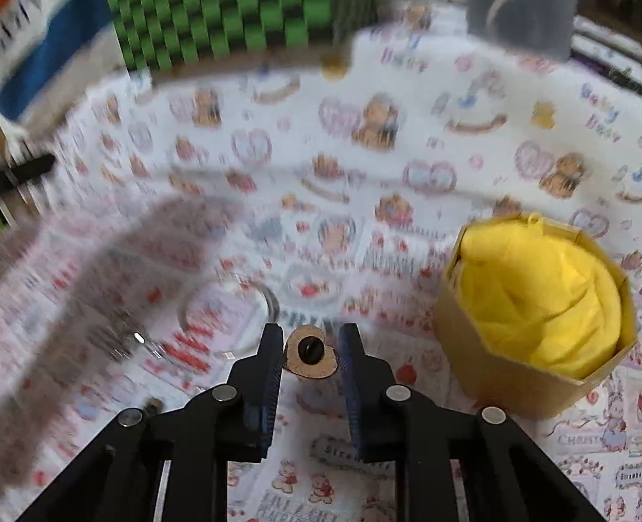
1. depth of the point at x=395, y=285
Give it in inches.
Around 7.9in
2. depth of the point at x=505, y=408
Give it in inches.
Around 5.1in
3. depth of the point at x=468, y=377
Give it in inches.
Around 5.4in
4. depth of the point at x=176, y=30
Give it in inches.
Around 5.8in
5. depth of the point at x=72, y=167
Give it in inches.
Around 12.8in
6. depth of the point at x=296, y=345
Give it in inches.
Around 4.9in
